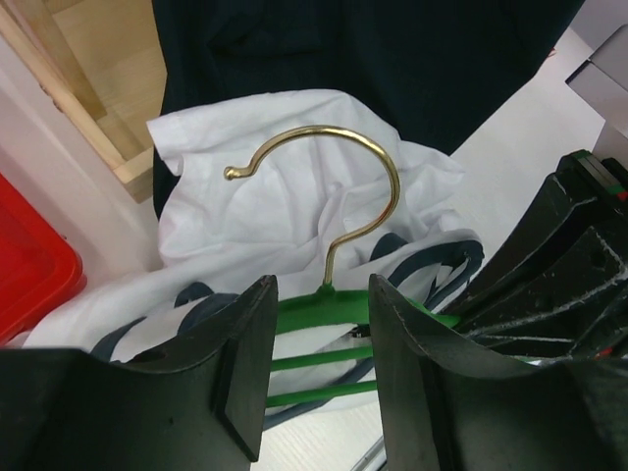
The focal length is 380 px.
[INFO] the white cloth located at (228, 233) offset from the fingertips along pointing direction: 128 mm.
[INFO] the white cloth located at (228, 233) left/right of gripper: Left.
